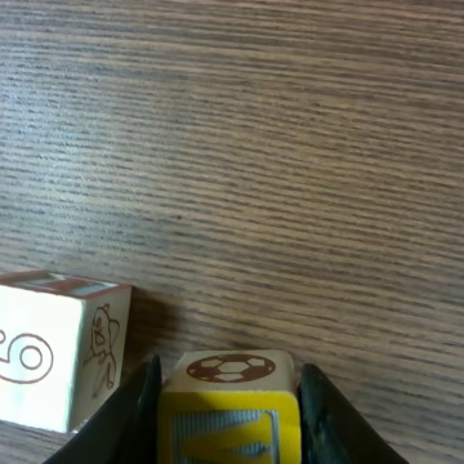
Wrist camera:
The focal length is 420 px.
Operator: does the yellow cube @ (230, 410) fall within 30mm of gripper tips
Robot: Yep
